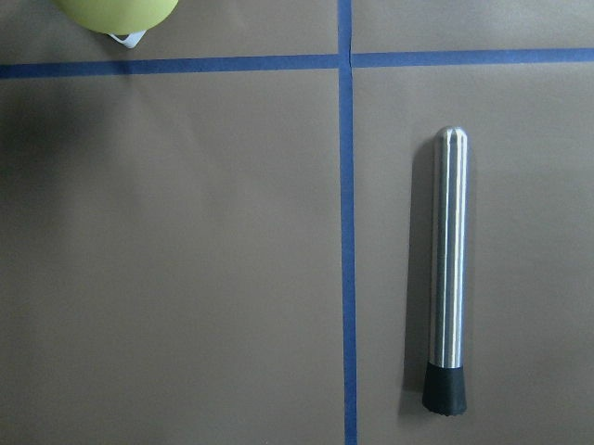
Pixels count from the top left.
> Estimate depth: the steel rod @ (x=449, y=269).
31.3 centimetres
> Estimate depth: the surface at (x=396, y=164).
32.1 centimetres
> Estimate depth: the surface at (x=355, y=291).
33.1 centimetres
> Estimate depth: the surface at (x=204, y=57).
31.1 centimetres
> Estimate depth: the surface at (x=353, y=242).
32.7 centimetres
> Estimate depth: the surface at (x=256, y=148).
31.9 centimetres
